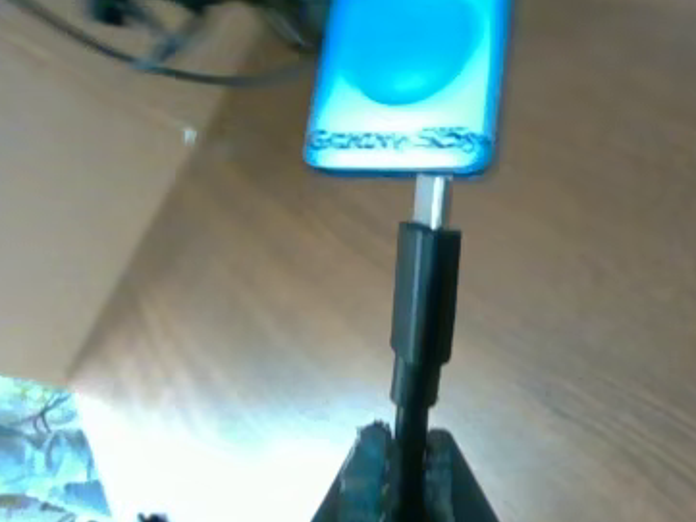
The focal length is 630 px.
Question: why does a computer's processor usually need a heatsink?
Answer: it carries heat away from the chip so it doesn't overheat or slow down.

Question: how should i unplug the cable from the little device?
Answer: grip the plug's housing and pull it straight out, without twisting or tugging on the cord.

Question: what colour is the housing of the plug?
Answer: black

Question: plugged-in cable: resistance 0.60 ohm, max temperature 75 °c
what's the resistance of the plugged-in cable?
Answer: 0.60 ohm

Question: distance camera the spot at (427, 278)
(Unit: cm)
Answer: The estimated depth of the spot at (427, 278) from the camera is 9.6 cm.

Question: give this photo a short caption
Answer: a cable plugged into a small gadget

